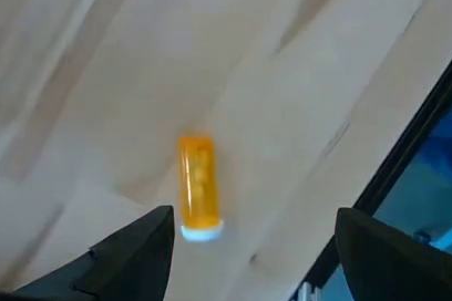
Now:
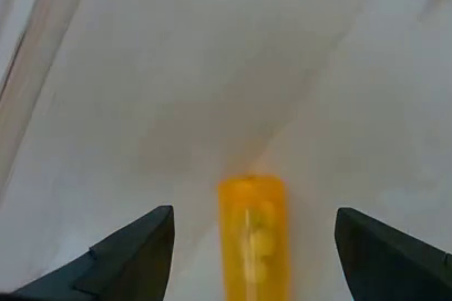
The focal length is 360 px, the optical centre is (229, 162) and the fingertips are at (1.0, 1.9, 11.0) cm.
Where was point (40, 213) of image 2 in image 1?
[64, 166]
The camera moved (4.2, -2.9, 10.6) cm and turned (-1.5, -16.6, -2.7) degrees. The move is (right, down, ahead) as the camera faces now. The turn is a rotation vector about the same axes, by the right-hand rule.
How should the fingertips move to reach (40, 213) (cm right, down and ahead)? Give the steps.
In image 1: (64, 166)
Lens distortion: small
Corrected for the turn = (64, 166) rotated by (1.5, 16.6, 2.7) degrees = (178, 152)
Shift in x = 178 − 40 = 138 px
Pixels from centre = 178 − 229 = -51 px
Depth = (focal length × move right − pixels from centre × move ahead) / shift = (360 × 4.2 − (-51) × 10.6) / 138 = (1512 − (-540.6)) / 138 = 2052.6 / 138 = 14.9 cm
Right of the camera = (x − centre x) × depth / focal length = (40 − 229) × 14.9 / 360 = -7.8 cm
Down from the camera = (y − centre y) × depth / focal length = (213 − 162) × 14.9 / 360 = 2.1 cm
Offset = (right, down, depth) − fingertips = (-7.8, 2.1, 14.9) − (1.0, 1.9, 11.0) = (-8.8, 0.2, 3.9) cm
Is that point where the fingertips would close? no
